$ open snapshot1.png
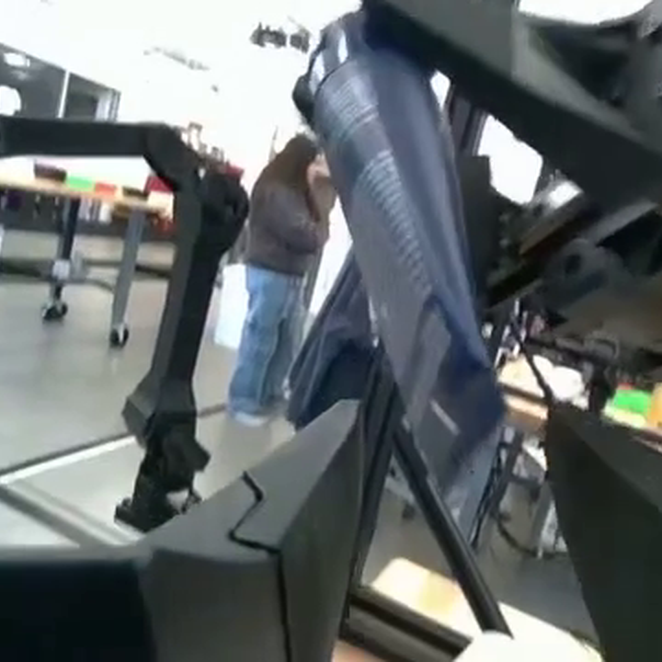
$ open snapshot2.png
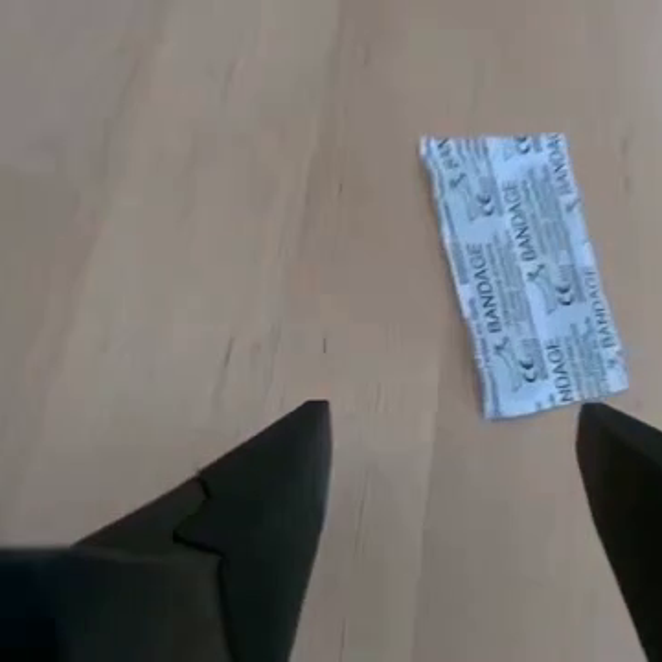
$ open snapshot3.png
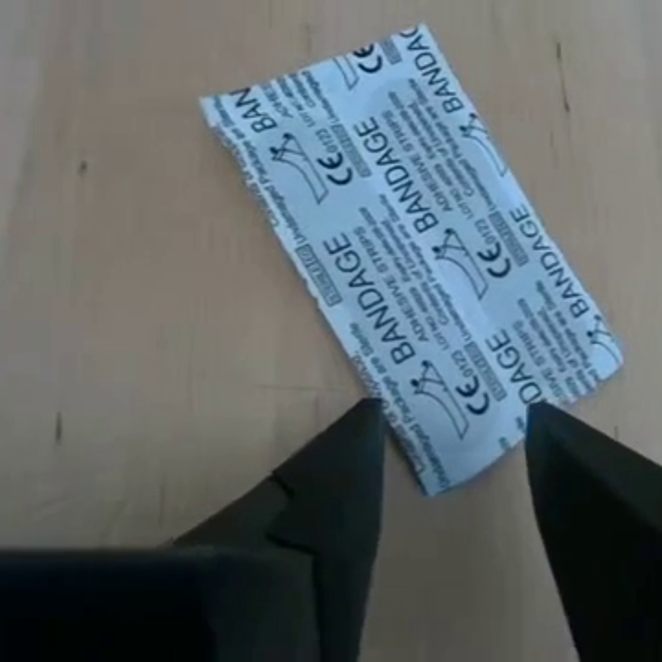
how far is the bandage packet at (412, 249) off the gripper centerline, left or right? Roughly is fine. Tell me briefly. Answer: It's 1 cm to the left.
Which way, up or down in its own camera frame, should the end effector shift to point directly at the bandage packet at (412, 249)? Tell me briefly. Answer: Move up in the image.
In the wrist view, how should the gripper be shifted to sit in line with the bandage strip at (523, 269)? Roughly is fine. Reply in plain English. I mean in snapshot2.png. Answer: 3 cm to the right and 1 cm up in the gripper's frame.
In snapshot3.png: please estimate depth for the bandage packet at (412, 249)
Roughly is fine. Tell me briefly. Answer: Approximately 12 cm.
